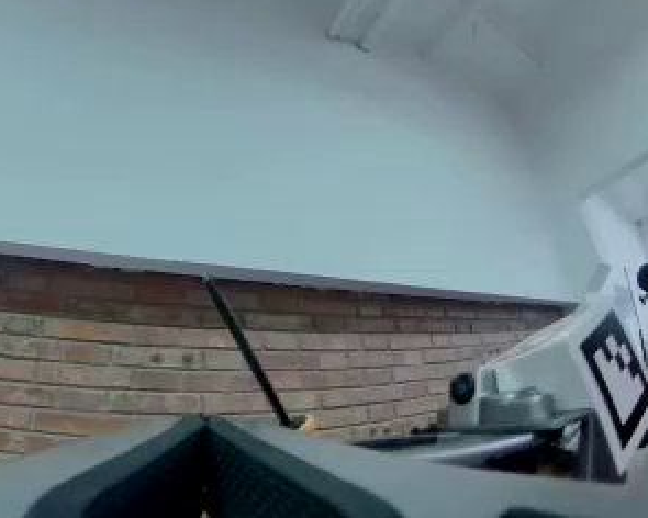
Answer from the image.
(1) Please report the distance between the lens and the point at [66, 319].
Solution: I'd say 654 mm.
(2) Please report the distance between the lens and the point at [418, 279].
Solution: I'd say 1232 mm.
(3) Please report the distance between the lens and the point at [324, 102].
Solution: I'd say 1353 mm.
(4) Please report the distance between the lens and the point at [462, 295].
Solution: I'd say 1417 mm.
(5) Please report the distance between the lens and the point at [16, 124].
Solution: I'd say 601 mm.
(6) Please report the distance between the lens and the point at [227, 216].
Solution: I'd say 881 mm.
